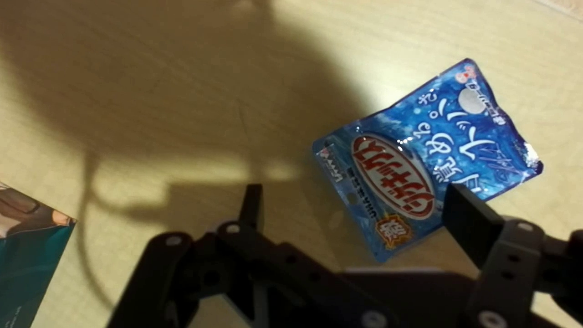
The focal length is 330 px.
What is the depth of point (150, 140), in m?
0.24
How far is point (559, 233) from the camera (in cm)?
21.7
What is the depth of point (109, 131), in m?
0.24
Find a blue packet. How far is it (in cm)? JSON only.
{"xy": [442, 140], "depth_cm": 21.8}
